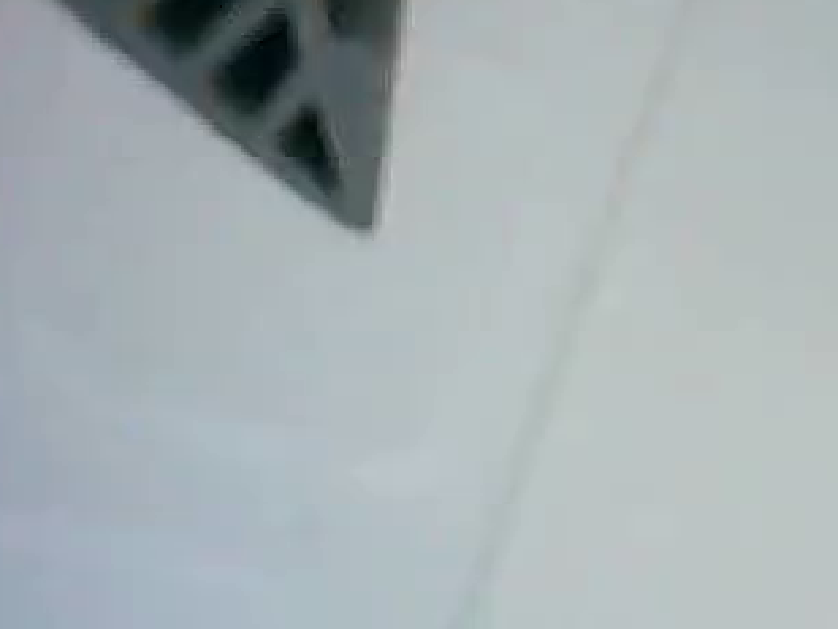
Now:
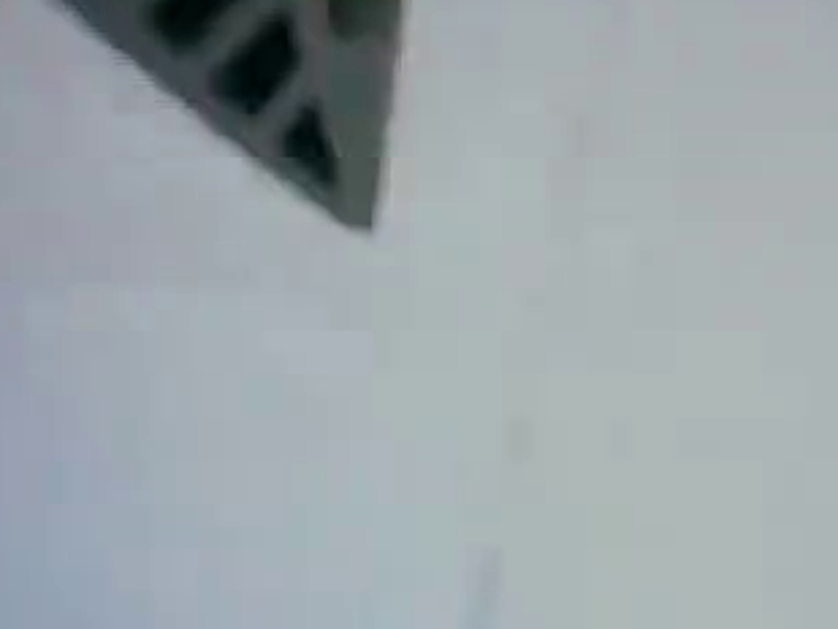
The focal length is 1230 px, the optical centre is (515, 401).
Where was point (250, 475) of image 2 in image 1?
[318, 399]
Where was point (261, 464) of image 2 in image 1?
[329, 390]
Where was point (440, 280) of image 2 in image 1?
[520, 222]
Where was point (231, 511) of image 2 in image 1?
[296, 433]
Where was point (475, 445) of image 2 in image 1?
[548, 382]
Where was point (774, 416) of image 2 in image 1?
out of view
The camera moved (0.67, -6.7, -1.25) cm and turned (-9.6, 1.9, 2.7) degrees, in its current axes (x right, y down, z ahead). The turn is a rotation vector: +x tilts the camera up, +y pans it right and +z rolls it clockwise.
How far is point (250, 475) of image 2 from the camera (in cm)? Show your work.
In image 1: (318, 399)
Lens distortion: small
With the camera's turn undone = (318, 399) rotated by (9.6, -1.9, -2.7) degrees = (268, 201)
Parallax in y = 201 - 475 = -274 px
Pixels from centre = 201 - 401 = -200 px
Depth = (focal length * move down - pixels from centre * move ahead) / parallax = (1230 * (-6.7) - (-200) * (-1.25)) / (-274) = (-8241 - 250) / (-274) = -8491 / (-274) = 31.0 cm
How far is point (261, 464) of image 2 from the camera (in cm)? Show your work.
In image 1: (329, 390)
Lens distortion: small
With the camera's turn undone = (329, 390) rotated by (9.6, -1.9, -2.7) degrees = (279, 191)
Parallax in y = 191 - 464 = -273 px
Pixels from centre = 191 - 401 = -210 px
Depth = (focal length * move down - pixels from centre * move ahead) / parallax = (1230 * (-6.7) - (-210) * (-1.25)) / (-273) = (-8241 - 262.5) / (-273) = -8503.5 / (-273) = 31.1 cm
